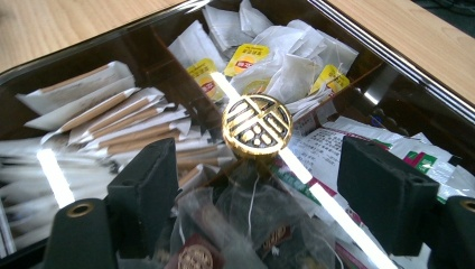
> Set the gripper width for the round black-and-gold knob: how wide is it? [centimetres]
Probably around 3.1 centimeters.
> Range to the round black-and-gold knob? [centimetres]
Depth: 11.3 centimeters.
